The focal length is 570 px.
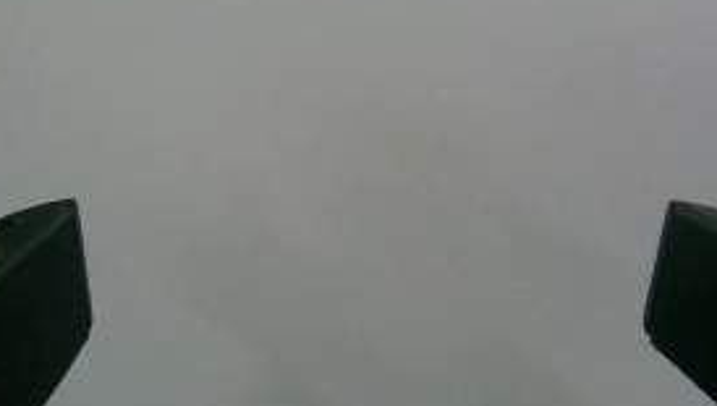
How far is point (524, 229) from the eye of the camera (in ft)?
0.73

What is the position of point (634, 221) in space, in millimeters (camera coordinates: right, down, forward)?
(102, 7, 221)

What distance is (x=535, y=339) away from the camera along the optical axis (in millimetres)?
198

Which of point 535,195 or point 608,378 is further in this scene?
point 535,195

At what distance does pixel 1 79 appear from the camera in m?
0.28

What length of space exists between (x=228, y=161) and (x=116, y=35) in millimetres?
112

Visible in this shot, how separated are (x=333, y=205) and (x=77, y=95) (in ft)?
0.48

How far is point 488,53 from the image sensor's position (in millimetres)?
273

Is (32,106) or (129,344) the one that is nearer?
(129,344)

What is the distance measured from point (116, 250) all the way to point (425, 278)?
122 millimetres

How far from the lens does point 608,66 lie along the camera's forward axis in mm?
265

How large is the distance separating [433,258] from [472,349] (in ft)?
0.12

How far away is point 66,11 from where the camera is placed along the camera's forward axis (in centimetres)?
30.4

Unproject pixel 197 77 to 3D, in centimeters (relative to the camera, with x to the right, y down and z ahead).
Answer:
(-7.9, -6.2, 27.2)

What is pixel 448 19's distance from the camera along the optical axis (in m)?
0.29

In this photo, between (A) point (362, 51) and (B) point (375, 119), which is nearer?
(B) point (375, 119)

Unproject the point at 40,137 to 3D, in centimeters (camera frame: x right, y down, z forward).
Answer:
(-15.0, -3.1, 25.5)

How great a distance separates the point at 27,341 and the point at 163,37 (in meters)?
0.25

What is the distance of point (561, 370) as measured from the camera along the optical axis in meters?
0.19

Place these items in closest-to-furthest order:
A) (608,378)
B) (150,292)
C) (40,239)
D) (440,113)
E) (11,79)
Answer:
(40,239) → (608,378) → (150,292) → (440,113) → (11,79)

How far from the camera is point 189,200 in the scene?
233mm

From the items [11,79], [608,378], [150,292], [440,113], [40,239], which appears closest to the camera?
[40,239]

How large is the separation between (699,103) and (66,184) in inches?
10.82
